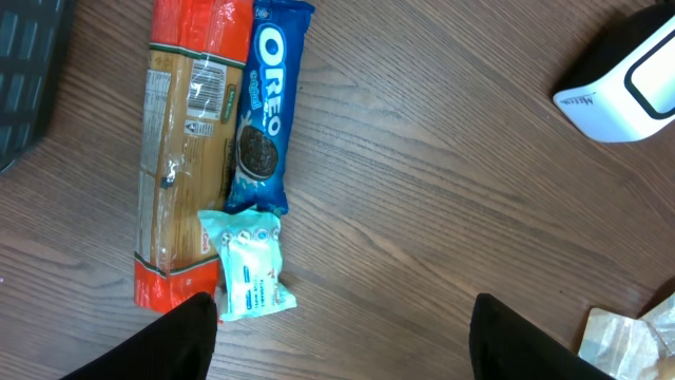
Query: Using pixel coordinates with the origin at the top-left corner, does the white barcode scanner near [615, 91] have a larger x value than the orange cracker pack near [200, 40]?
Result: Yes.
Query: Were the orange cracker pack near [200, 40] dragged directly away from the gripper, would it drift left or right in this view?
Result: Left.
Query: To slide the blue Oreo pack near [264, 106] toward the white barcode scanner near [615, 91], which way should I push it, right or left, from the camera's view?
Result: Right.
